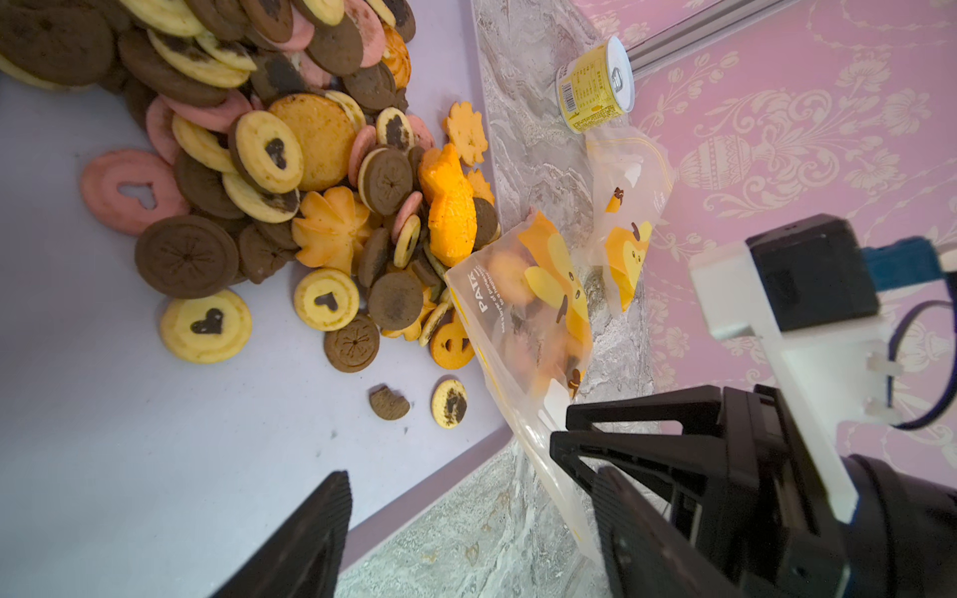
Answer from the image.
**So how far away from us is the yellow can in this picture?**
35.9cm

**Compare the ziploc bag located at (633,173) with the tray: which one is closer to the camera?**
The tray

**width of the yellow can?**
9.0cm

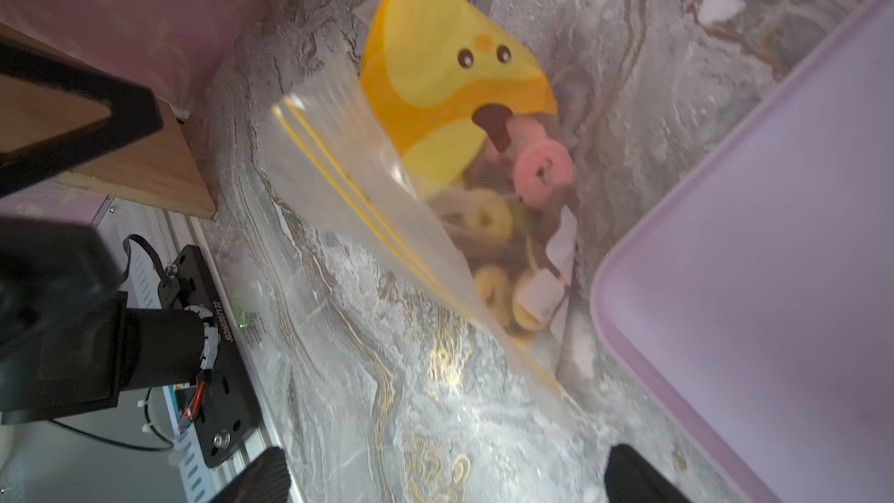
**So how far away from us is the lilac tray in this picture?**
15.9cm

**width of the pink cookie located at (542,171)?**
3.0cm

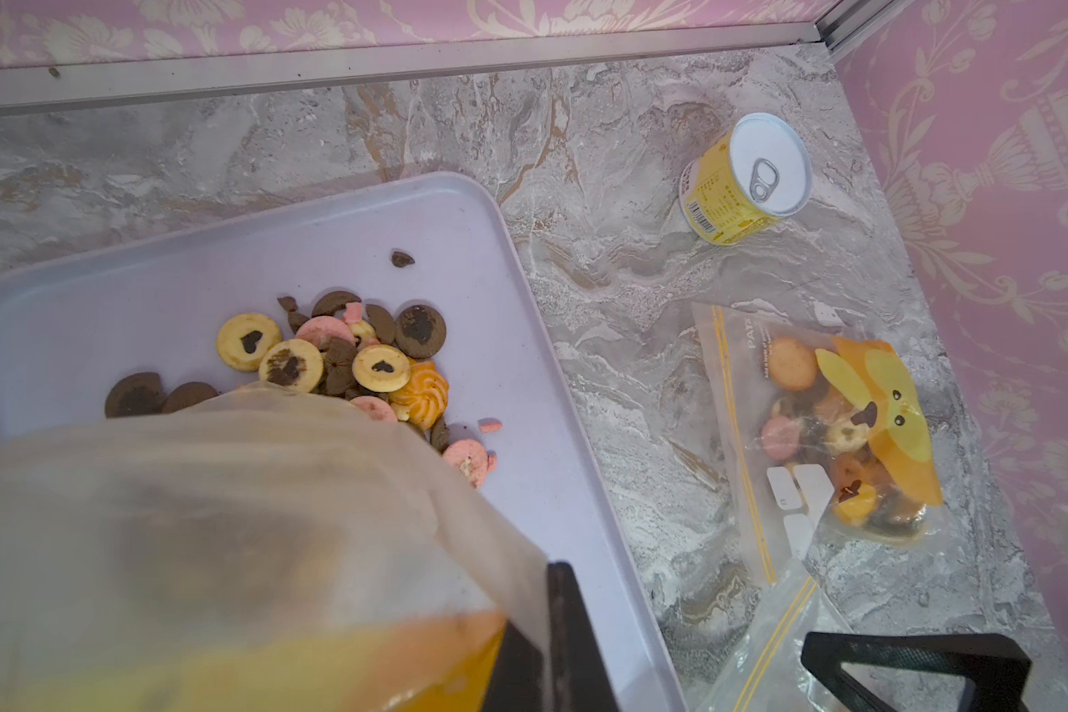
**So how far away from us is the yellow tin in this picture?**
32.3cm

